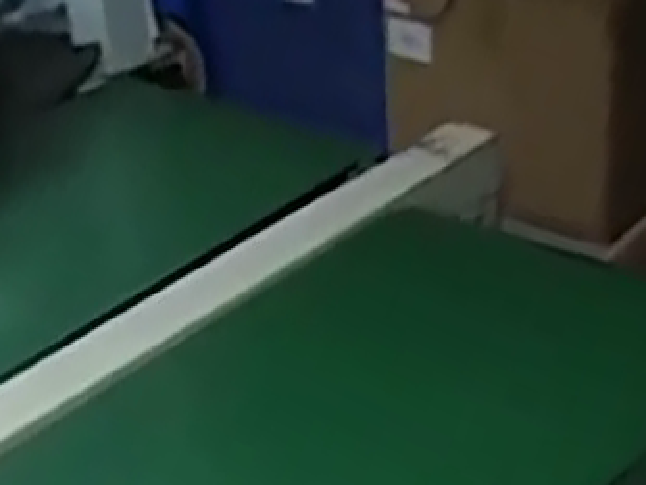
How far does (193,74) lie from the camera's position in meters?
1.11

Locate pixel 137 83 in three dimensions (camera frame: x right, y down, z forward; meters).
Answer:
(-0.128, -0.109, 1.012)

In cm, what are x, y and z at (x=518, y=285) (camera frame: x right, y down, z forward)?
(11.2, 2.5, 85.5)

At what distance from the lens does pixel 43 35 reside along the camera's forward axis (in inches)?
42.02

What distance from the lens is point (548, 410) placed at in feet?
2.97

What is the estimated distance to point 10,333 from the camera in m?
1.09

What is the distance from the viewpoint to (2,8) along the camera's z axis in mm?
1088

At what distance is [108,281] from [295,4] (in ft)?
3.67

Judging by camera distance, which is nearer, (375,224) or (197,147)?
(375,224)

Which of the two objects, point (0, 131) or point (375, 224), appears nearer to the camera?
point (375, 224)

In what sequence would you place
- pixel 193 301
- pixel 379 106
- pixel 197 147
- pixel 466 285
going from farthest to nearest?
1. pixel 379 106
2. pixel 197 147
3. pixel 193 301
4. pixel 466 285

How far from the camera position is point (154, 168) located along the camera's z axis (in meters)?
1.08

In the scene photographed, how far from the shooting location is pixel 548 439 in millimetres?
916

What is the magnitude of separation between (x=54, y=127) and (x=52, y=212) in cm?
7.7

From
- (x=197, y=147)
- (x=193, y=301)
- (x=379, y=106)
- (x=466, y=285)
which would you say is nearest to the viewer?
(x=466, y=285)

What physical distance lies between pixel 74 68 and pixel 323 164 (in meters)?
0.20

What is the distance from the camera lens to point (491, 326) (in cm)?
88.3

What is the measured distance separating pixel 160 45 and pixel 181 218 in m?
0.14

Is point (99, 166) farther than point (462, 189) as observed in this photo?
Yes

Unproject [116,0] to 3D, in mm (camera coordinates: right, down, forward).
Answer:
(-144, -168, 1030)

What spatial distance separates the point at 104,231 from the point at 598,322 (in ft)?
1.37

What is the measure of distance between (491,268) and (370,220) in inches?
3.23

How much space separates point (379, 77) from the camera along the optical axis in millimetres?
2219
